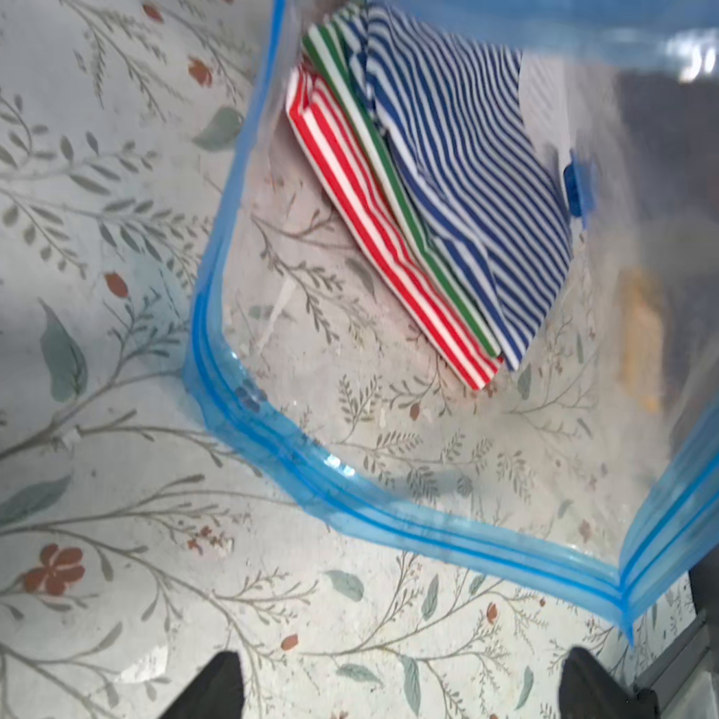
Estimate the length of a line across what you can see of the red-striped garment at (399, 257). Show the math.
Actual size ≈ 18.6 cm
Edges: (290, 80), (480, 388)
Size in pixels = √((480 − 290)² + (388 − 80)²) = 362 px
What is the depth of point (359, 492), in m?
0.236
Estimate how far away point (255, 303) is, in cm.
20.9
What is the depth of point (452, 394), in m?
0.298
